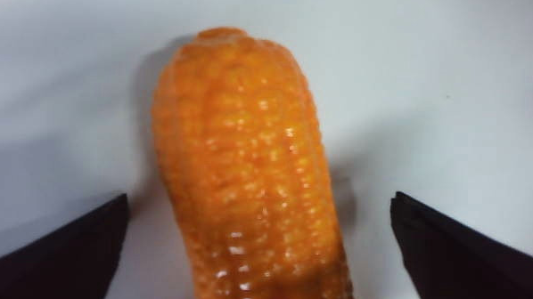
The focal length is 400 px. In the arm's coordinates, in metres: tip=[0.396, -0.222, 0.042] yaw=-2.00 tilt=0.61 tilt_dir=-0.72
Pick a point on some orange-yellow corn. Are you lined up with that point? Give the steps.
Orange-yellow corn: at (254, 206)
Where the gripper would land if lowered vertically: (260, 207)
Gap right in the picture ≈ -0.007 m
Gap up in the picture ≈ -0.001 m
Picture right, in the arm's axes = (cos(yaw), sin(yaw)) = (cos(-2.00), sin(-2.00)) = (-0.416, -0.909)
Picture up, in the arm's axes = (-sin(yaw), cos(yaw)) = (0.909, -0.416)
Move = gap right × picture right + gap up × picture up = -0.007 × (-0.416, -0.909) + (-0.001) × (0.909, -0.416) = (0.002, 0.007) m
New position = tip + move = (0.396, -0.222) + (0.002, 0.007) = (0.398, -0.215) m
Distance to move = √(0.002² + 0.007²) = 0.007 m
Lined up (within 0.02 m)? 0.007 < 0.02, so yes
